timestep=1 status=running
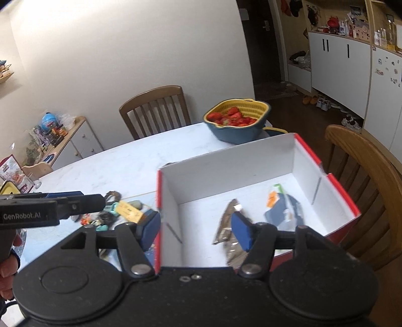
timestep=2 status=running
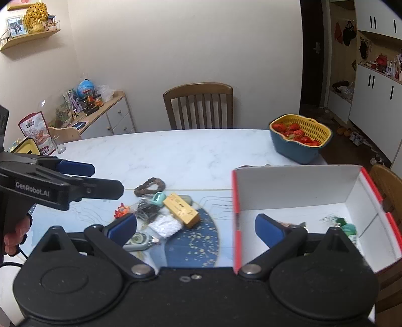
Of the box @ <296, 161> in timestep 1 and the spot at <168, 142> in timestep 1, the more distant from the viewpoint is the spot at <168, 142> in timestep 1.
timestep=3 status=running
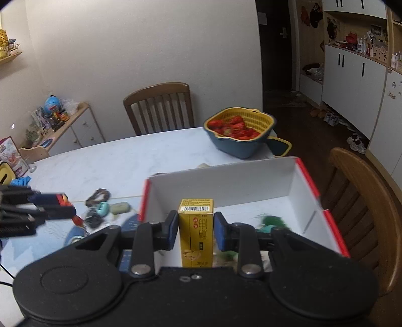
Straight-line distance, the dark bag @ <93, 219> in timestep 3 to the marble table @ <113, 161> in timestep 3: 257 millimeters.
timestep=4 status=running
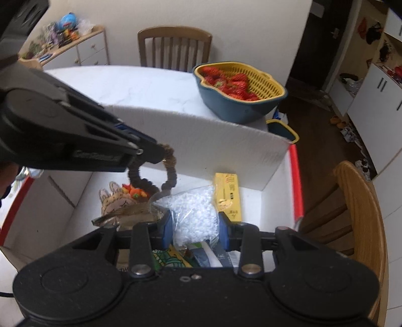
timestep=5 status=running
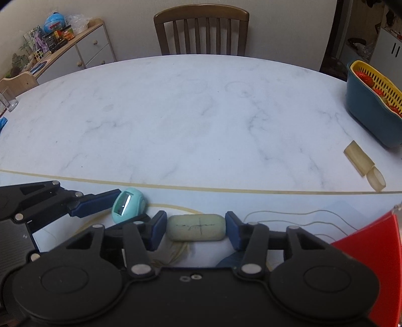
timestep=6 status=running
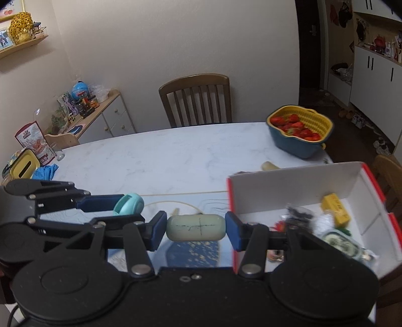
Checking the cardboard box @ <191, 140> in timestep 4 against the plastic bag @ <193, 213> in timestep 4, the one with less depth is the plastic bag.
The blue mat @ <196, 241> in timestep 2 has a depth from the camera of 335 millimeters.
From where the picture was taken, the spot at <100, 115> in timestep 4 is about 134 millimeters away.
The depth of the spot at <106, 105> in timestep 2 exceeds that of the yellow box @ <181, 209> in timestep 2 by 734 millimeters.
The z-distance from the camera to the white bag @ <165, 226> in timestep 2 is 349 millimeters.
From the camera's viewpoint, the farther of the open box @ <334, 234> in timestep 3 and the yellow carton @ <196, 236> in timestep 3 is the open box.
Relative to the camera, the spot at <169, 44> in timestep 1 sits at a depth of 1011 millimeters.
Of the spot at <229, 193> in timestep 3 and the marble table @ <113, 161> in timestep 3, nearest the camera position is the spot at <229, 193> in timestep 3.
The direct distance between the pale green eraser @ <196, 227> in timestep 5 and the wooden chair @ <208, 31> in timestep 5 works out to 973 millimeters.
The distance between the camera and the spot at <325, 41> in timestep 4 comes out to 1671 millimeters.
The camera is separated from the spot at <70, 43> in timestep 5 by 552 millimeters.
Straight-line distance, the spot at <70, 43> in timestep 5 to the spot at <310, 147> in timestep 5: 979 millimeters.
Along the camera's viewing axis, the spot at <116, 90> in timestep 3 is 1163 millimeters out.
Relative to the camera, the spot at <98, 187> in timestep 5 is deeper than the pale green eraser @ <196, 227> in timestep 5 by 45 millimeters.
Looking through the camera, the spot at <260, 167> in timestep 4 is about 239 millimeters away.
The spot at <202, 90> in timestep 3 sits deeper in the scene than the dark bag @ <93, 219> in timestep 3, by 831 millimeters.
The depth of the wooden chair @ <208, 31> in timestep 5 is 757 millimeters.
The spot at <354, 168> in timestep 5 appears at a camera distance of 187 millimeters.
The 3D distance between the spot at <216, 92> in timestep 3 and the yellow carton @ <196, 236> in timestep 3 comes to 1252 millimeters.
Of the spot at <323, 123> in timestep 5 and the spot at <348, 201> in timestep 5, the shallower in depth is the spot at <348, 201> in timestep 5.
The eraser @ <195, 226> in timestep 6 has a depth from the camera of 138 millimeters.
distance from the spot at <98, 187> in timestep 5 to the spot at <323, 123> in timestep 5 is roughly 320 millimeters
